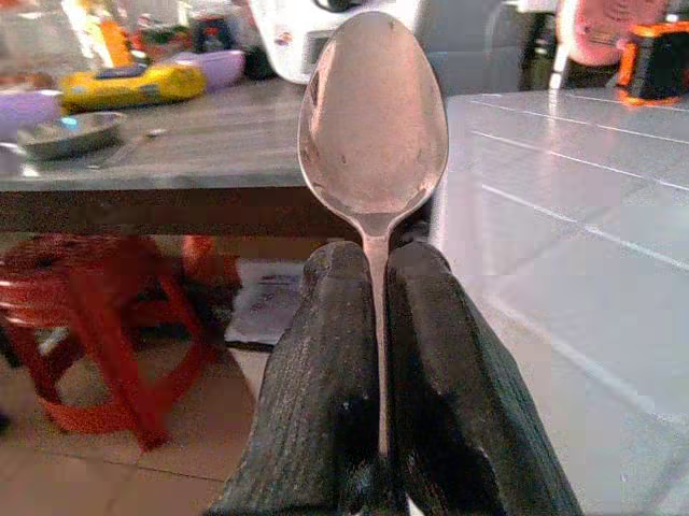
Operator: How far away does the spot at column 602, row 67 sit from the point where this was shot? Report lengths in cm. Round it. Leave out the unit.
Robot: 60
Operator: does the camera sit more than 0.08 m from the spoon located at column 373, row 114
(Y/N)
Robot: Y.
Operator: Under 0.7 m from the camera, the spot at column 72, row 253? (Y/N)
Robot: N.
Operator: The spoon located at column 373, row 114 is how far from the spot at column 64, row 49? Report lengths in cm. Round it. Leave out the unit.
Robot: 132
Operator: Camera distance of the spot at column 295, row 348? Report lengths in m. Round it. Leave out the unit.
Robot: 0.06
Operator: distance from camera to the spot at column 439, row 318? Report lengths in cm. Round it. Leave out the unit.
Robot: 7
